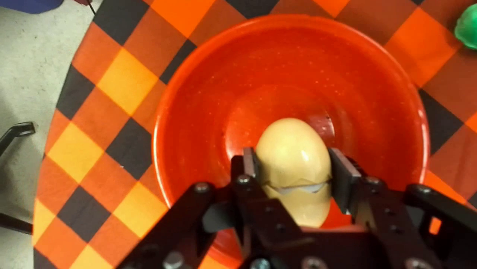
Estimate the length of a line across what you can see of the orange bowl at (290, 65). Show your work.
Actual size ~ 14.9 cm
Edge pixels: (157, 115), (418, 96)
Size in the image = sqrt((418 - 157)**2 + (115 - 96)**2) = 262 px
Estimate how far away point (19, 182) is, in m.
1.04
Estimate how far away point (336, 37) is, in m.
0.15
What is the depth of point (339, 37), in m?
0.15
